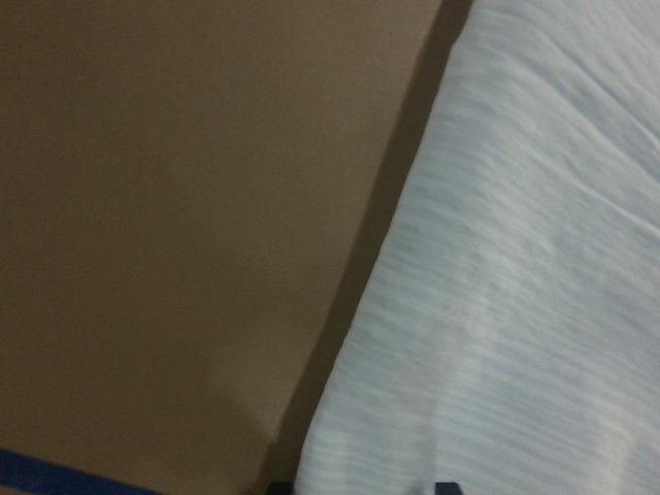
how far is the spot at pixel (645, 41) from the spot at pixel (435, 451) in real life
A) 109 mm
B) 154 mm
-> B)
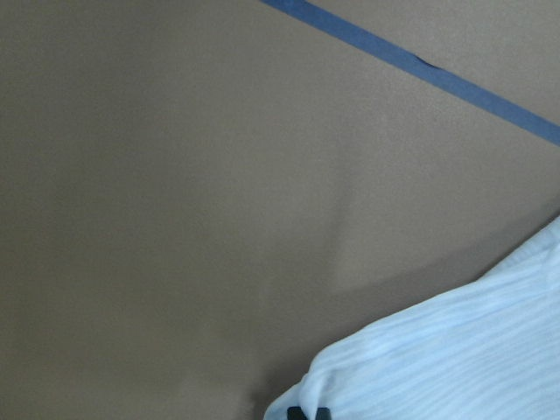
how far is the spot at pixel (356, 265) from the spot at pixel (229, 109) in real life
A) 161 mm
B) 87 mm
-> B)
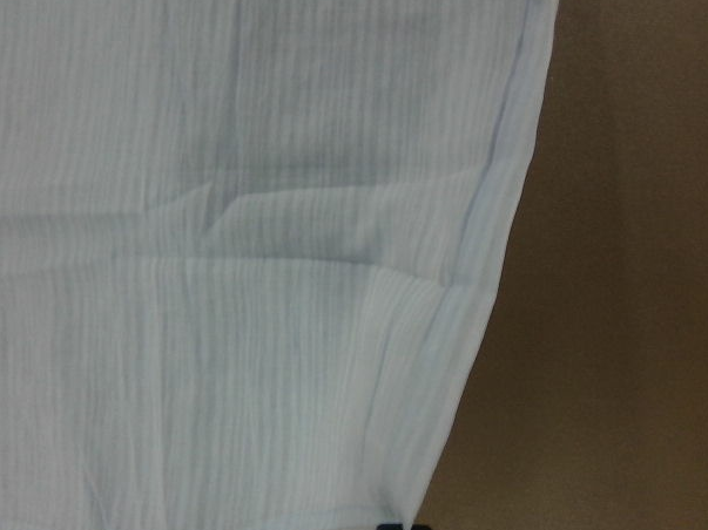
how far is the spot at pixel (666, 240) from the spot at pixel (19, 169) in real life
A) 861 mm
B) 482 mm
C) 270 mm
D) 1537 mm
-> C)
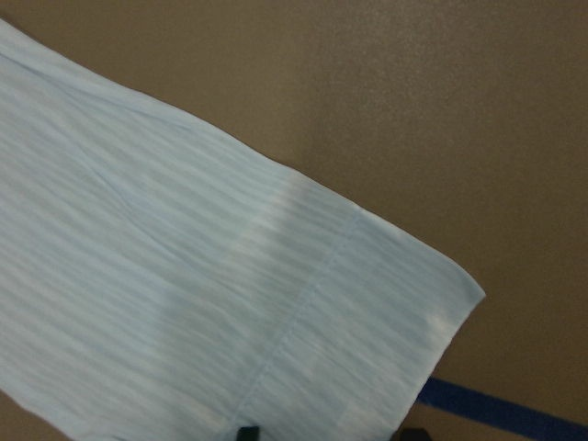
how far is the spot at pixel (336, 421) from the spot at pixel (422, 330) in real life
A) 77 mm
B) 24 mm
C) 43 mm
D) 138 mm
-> C)
